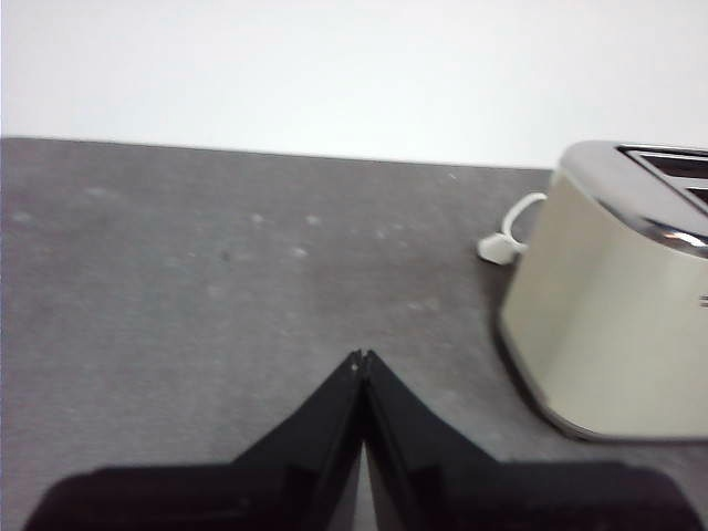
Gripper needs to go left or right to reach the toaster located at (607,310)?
right
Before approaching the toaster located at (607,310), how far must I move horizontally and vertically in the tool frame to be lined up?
right: 0.150m, down: 0.063m
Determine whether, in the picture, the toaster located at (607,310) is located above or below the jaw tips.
above
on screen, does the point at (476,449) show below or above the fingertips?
below
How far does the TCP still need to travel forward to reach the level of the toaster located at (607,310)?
0.177m
